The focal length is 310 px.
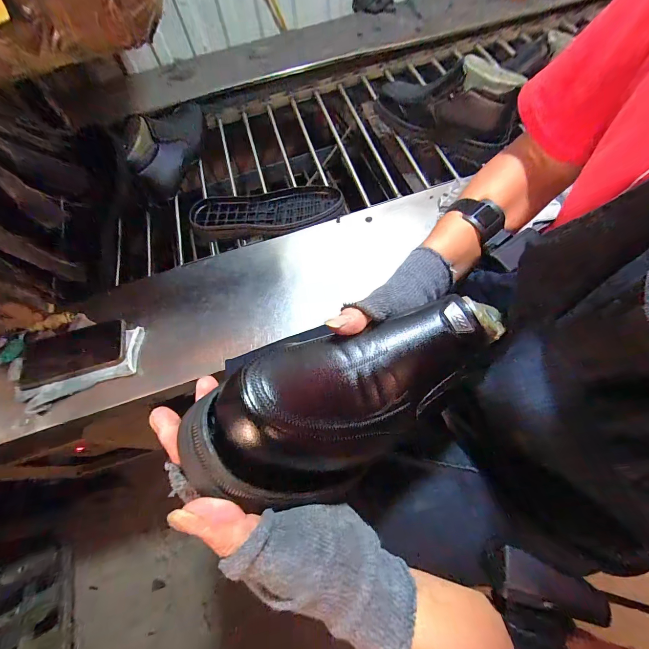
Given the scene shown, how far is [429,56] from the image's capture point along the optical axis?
77.3 centimetres

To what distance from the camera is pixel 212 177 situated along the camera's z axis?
35.62 inches

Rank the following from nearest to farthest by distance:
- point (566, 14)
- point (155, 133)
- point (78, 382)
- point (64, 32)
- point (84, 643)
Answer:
point (64, 32) → point (78, 382) → point (155, 133) → point (566, 14) → point (84, 643)

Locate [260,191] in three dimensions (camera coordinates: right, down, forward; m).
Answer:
(-0.209, -0.431, 1.004)

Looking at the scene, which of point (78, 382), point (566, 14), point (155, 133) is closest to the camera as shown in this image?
point (78, 382)

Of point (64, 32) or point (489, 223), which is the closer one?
point (64, 32)

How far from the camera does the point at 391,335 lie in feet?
0.832

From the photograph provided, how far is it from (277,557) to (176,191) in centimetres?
75.6

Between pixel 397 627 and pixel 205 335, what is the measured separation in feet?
1.407

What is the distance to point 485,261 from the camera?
34.5 centimetres

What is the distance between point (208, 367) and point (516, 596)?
42.8 cm

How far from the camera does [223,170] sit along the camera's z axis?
2.937 ft

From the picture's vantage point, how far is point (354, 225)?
0.565m

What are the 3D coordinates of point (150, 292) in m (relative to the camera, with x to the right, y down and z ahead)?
(-0.306, -0.056, 0.545)

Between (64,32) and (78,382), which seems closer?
(64,32)

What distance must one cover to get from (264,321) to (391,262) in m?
0.244

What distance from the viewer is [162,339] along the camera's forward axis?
1.658 ft

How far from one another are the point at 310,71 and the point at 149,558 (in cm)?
153.7

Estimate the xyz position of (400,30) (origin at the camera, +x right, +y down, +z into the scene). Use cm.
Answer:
(19.1, -73.7, 77.3)

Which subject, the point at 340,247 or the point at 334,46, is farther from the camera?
the point at 334,46

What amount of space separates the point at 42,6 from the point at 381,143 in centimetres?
71.8

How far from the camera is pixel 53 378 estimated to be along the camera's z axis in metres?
0.483

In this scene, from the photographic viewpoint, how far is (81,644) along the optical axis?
2.820 feet
